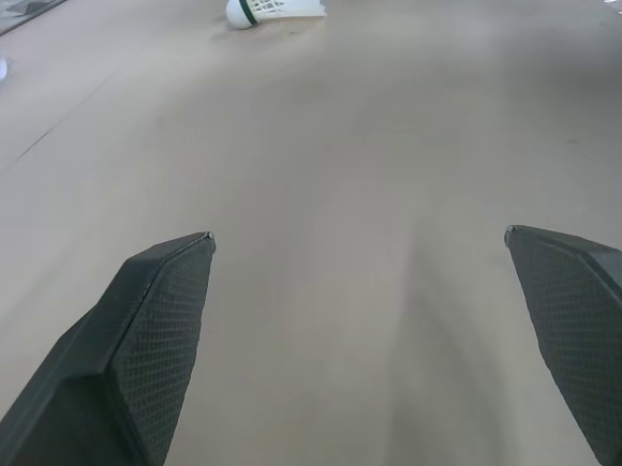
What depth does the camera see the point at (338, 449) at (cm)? 10.6 cm
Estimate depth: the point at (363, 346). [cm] 12.8 cm
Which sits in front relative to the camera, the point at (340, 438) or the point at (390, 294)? the point at (340, 438)
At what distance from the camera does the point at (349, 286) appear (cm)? 14.5 cm
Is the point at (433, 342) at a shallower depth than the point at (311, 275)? yes
